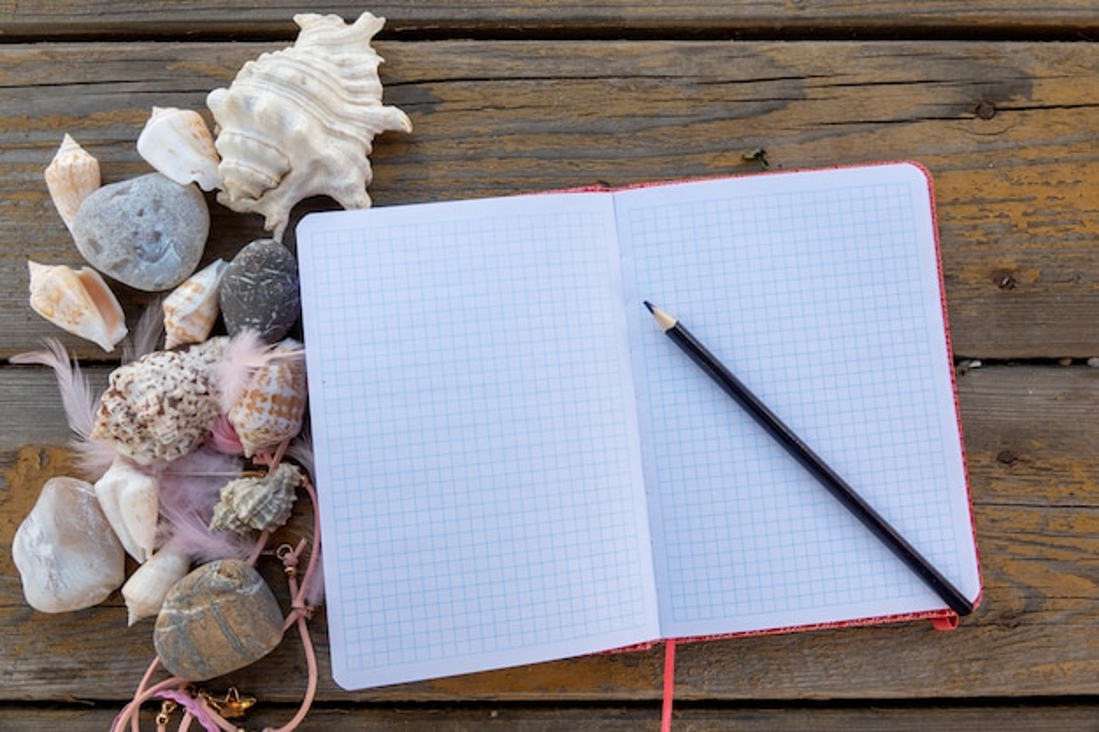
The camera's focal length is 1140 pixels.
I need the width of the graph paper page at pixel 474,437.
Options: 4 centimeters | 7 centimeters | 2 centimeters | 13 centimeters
13 centimeters

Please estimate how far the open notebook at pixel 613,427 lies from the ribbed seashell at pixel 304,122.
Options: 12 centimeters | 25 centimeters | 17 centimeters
17 centimeters

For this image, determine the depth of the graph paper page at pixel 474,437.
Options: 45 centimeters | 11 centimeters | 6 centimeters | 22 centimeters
45 centimeters

